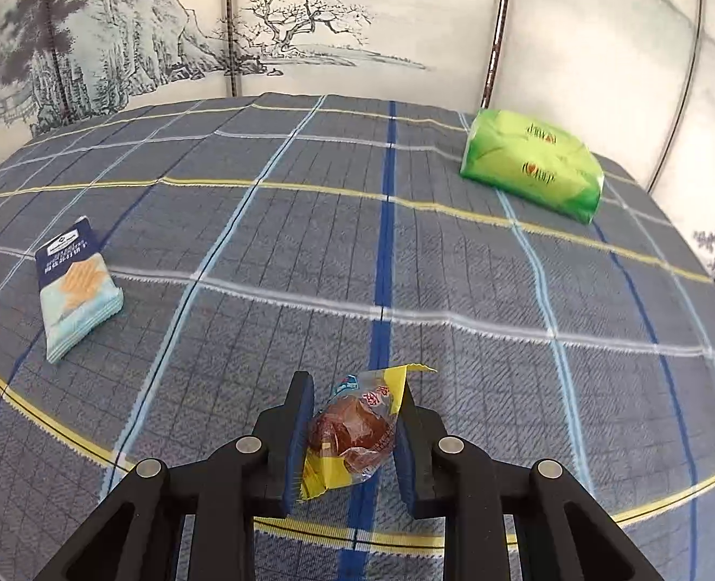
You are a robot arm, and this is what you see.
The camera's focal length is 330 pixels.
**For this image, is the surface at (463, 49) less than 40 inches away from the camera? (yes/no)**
Yes.

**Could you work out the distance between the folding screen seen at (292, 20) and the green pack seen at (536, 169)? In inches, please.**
approx 20.2 inches

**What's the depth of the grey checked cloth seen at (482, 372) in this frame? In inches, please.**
Looks like 6.0 inches.

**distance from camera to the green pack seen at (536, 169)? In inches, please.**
Roughly 9.7 inches from the viewpoint.

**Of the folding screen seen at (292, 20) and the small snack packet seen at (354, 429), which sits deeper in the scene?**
The folding screen, it's more distant.

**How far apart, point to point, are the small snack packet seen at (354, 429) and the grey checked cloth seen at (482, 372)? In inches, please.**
About 3.5 inches apart.

